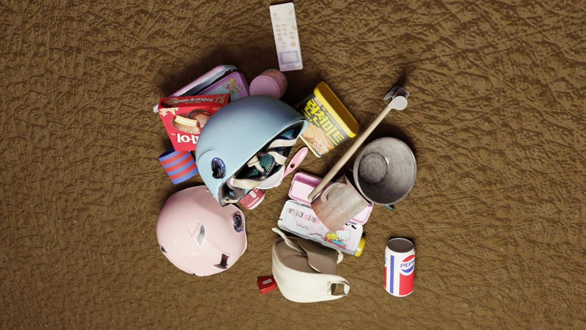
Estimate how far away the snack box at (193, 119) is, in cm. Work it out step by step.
Edge pixels: (158, 103), (227, 103)
Actual size parallel to the image plane ≈ 15.8 cm
Size in pixels = 227 - 158 = 69 px
Focal length ≈ 420 px
Depth = focal length × actual size / size in pixels = 420 × 15.8 / 69 = 96.2 cm
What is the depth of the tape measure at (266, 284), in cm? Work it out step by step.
Edge pixels: (258, 286), (275, 281)
Actual size parallel to the image plane ≈ 5.2 cm
Size in pixels = √((275 - 258)² + (286 - 281)²) = 18 px
Depth = focal length × actual size / size in pixels = 420 × 5.2 / 18 = 121.3 cm
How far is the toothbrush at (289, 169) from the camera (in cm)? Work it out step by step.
Edge pixels: (307, 147), (276, 186)
Actual size parallel to the image plane ≈ 12.1 cm
Size in pixels = √((307 - 276)² + (186 - 147)²) = 50 px
Depth = focal length × actual size / size in pixels = 420 × 12.1 / 50 = 101.6 cm
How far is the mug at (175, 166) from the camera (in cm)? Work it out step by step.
Edge pixels: (170, 148), (188, 179)
Actual size parallel to the image plane ≈ 8.9 cm
Size in pixels = √((188 - 170)² + (179 - 148)²) = 36 px
Depth = focal length × actual size / size in pixels = 420 × 8.9 / 36 = 103.8 cm
